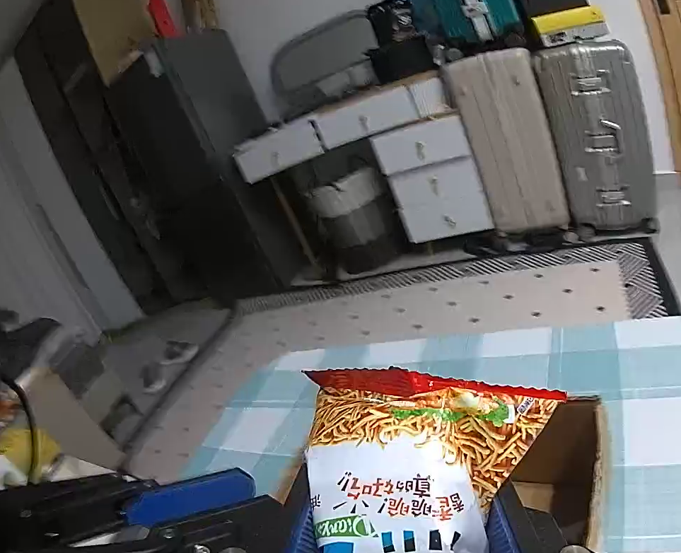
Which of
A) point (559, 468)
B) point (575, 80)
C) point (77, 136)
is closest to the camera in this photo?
point (559, 468)

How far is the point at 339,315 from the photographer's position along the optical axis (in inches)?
78.33

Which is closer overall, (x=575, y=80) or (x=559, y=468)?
(x=559, y=468)

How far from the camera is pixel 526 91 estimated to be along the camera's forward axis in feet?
4.970

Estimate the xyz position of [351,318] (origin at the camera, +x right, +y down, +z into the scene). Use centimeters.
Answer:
(5.0, 18.5, 190.7)

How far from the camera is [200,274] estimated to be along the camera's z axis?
8.814ft

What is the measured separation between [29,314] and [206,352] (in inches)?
80.08

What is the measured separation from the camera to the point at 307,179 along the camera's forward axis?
2.331 m

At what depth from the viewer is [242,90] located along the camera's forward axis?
2307 millimetres

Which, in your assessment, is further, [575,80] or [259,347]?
[259,347]

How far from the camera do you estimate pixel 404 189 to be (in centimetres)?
198.5

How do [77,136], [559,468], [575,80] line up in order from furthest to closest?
[77,136]
[575,80]
[559,468]

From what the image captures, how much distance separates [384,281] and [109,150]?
197.7cm

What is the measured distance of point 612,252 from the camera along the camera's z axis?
5.111 ft

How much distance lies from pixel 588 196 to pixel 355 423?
1848 millimetres

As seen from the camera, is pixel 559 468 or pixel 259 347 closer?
pixel 559 468

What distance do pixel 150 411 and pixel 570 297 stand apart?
6.333ft

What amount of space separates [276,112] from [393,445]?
2581 mm

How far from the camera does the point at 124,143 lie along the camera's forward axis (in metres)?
2.390

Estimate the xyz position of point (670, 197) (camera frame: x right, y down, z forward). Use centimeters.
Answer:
(173.2, -53.7, 183.6)

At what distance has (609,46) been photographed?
128.2cm

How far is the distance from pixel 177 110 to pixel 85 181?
122.5 centimetres

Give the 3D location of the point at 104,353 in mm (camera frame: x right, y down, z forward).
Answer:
(-1923, 515, 3101)
